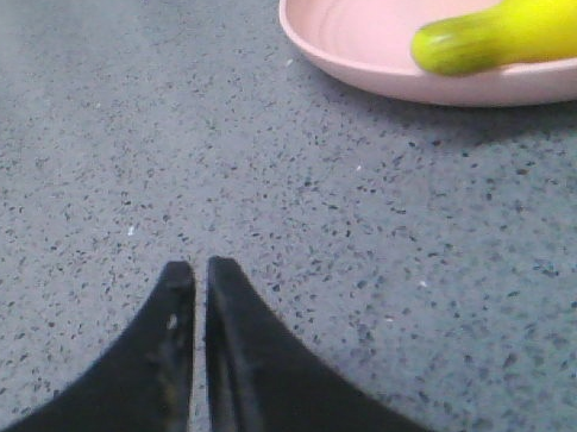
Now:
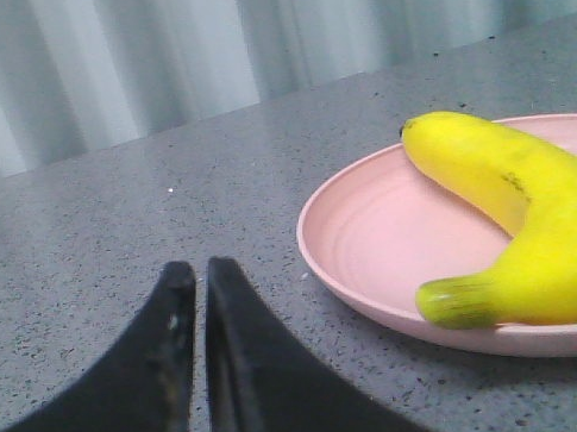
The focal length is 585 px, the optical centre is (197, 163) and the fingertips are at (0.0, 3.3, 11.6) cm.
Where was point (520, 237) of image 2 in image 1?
out of view
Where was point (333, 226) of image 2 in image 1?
[320, 7]
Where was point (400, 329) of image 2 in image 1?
[392, 94]
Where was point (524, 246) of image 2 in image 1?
out of view
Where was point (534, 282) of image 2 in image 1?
[550, 12]
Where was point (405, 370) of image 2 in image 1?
[396, 137]
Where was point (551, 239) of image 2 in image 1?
out of view
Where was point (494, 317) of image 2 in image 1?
[500, 56]
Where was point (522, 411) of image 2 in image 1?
[525, 160]
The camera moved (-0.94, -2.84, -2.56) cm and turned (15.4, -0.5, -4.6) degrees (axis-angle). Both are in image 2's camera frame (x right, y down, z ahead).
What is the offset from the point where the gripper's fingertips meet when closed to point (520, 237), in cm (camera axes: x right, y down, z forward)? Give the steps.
In image 1: out of view, so can't triangulate
Depth ≈ 22.2 cm
Right of the camera ≈ 12.1 cm
Down from the camera ≈ 2.8 cm
Offset = (right, down, depth) - fingertips = (12.1, 2.8, 22.2) - (0.0, 3.3, 11.6) = (12.1, -0.5, 10.6) cm
Between the fingers? no
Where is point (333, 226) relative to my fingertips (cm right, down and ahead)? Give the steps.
In image 1: (320, 7)
Lens distortion: small
Without the rotation = (320, 7) rotated by (-15.4, 0.5, 4.6) degrees = (327, 178)
Parallax in y = 178 - 226 = -48 px
Pixels from centre = 178 - 163 = 15 px
Depth = (focal length * move down - pixels from centre * move ahead) / parallax = (585 * (-2.84) - 15 * (-2.56)) / (-48) = (-1661.4 - (-38.4)) / (-48) = -1623 / (-48) = 33.8 cm
Right of the camera = (x - centre x) * depth / focal length = (333 - 197) * 33.8 / 585 = 7.9 cm
Down from the camera = (y - centre y) * depth / focal length = (226 - 163) * 33.8 / 585 = 3.6 cm
Offset = (right, down, depth) - fingertips = (7.9, 3.6, 33.8) - (0.0, 3.3, 11.6) = (7.9, 0.3, 22.2) cm
Between the fingers? no
